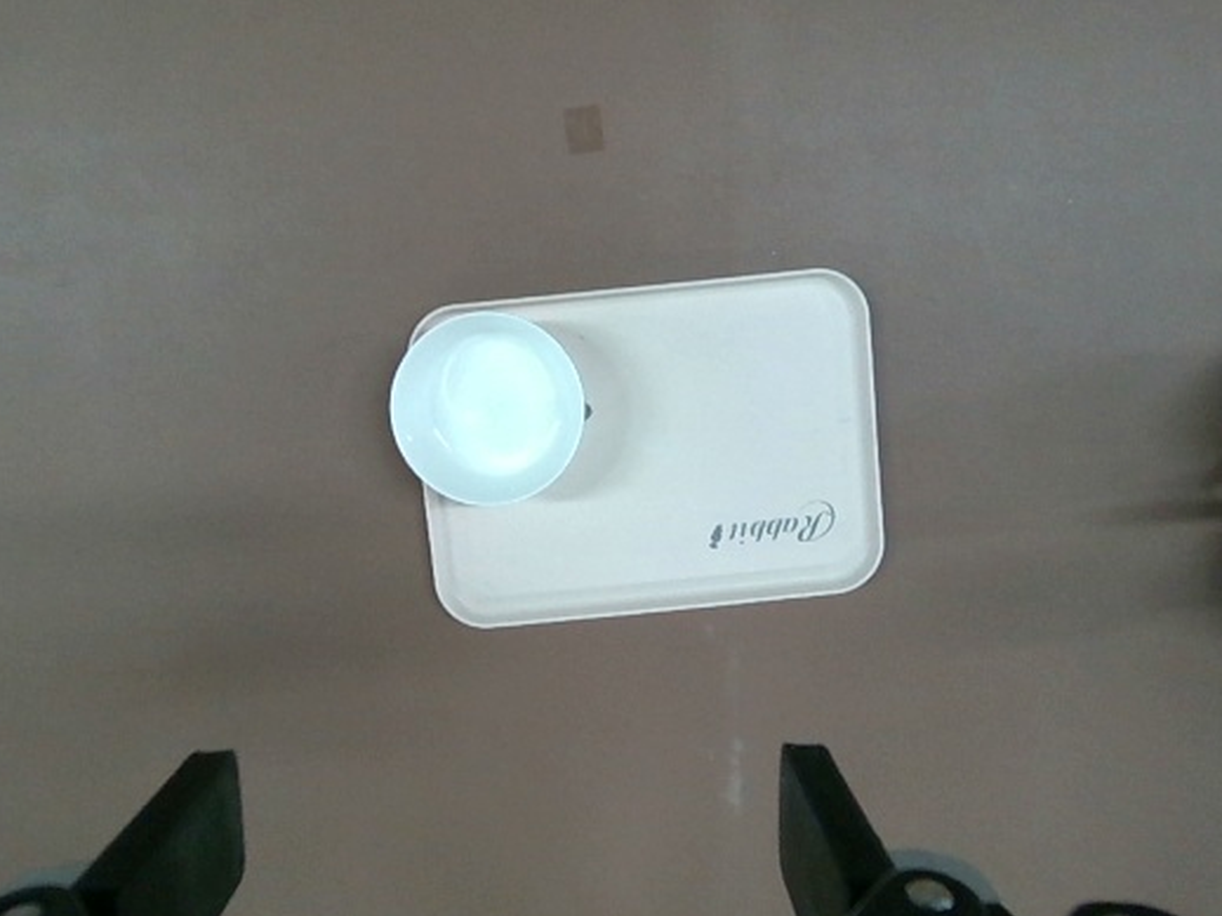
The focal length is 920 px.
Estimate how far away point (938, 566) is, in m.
0.628
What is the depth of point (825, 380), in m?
0.611
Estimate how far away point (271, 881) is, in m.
0.652
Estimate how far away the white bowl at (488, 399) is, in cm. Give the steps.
Real span: about 11.9 cm
Edge pixels: (392, 409), (582, 409)
Span in pixels = 582 - 392 = 190 px
Depth = focal length * real span / span in pixels = 920 * 11.9 / 190 = 57.6 cm
